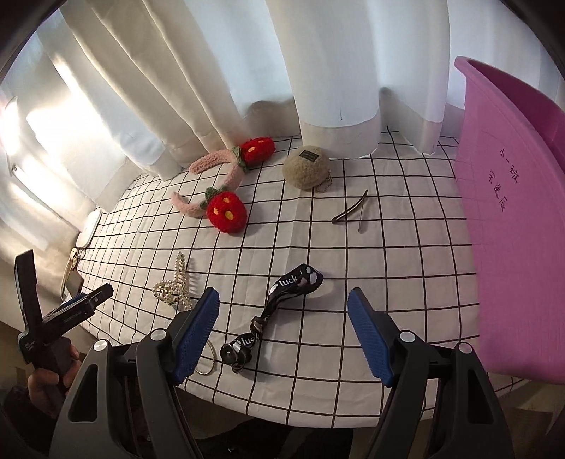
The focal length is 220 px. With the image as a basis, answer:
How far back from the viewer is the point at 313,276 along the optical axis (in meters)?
0.235

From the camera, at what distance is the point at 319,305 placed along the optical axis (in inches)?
9.41

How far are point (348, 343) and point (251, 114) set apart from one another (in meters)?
0.399

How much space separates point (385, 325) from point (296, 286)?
0.155 metres

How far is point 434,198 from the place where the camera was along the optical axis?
254mm

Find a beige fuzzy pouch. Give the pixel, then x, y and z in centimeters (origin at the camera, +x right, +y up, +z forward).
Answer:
[306,166], at (3.2, 10.2, 28.8)

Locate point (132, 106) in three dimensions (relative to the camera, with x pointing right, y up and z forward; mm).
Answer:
(-281, 252, 275)

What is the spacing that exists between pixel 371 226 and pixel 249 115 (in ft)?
0.960

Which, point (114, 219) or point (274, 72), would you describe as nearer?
point (274, 72)

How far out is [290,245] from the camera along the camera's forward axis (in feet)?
0.926

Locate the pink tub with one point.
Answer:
(511, 219)

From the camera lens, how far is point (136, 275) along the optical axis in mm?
350

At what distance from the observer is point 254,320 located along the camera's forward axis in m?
0.236

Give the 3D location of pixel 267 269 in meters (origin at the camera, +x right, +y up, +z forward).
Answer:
(-0.020, -0.037, 0.277)

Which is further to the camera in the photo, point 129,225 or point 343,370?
point 129,225

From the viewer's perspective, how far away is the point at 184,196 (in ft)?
1.341

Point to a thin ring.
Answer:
(208, 359)

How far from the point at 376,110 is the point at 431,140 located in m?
0.100

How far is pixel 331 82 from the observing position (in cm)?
20.9

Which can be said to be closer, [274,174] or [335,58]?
[335,58]
